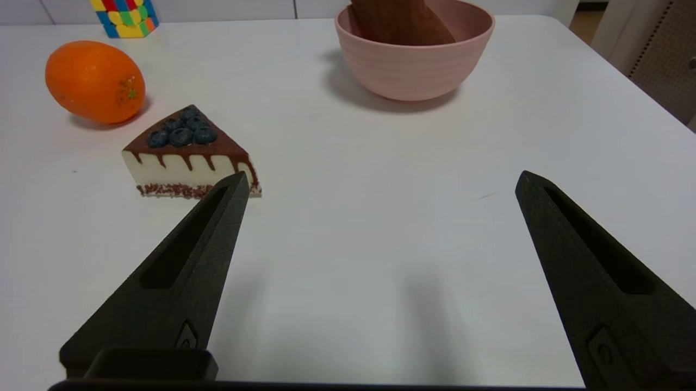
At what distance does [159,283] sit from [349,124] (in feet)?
0.91

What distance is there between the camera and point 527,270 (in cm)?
21.5

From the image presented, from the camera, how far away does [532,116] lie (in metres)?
0.34

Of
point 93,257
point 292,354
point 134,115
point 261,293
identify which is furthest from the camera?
point 134,115

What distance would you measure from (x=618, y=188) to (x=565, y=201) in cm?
21.7

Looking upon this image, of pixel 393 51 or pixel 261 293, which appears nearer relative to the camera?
pixel 261 293

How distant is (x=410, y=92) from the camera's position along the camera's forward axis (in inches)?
12.49

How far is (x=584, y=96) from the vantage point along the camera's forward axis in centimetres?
36.4

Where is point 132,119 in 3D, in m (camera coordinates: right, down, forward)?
(-0.223, -0.080, 0.358)

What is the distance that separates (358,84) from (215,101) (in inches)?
6.18

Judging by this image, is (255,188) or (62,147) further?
(62,147)

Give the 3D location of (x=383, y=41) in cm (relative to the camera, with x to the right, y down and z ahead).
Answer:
(3.1, -15.0, 33.7)

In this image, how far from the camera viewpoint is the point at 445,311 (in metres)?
0.20

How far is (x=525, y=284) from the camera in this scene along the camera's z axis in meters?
0.21

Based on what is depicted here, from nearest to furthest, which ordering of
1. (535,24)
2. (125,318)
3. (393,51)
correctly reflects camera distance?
(125,318) < (393,51) < (535,24)

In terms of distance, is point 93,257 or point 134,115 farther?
point 134,115

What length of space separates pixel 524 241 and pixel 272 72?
34.0 cm

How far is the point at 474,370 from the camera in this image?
174 mm

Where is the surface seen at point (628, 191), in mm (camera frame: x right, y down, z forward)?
(208, -4, 262)

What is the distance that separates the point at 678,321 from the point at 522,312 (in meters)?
0.14

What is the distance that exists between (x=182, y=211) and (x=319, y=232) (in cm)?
10.6

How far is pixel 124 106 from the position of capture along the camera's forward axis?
33.3 centimetres

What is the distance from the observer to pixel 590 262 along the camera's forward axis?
0.08 metres
